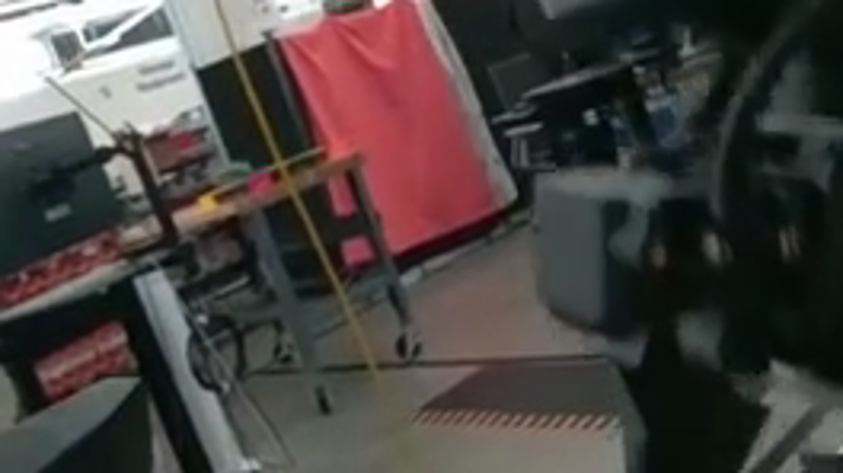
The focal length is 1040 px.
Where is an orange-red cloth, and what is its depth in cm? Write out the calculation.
Location: (362, 59)
Endpoints: (342, 17), (441, 235)
Size in the image = √((441 − 342)² + (235 − 17)²) = 239 px
Physical size ≈ 123.4 cm
Distance = focal length × physical size ÷ size in the image = 1040 × 123.4 ÷ 239 = 537.0 cm
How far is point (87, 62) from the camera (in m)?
4.98
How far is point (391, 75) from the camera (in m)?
5.35
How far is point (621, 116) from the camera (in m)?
4.58
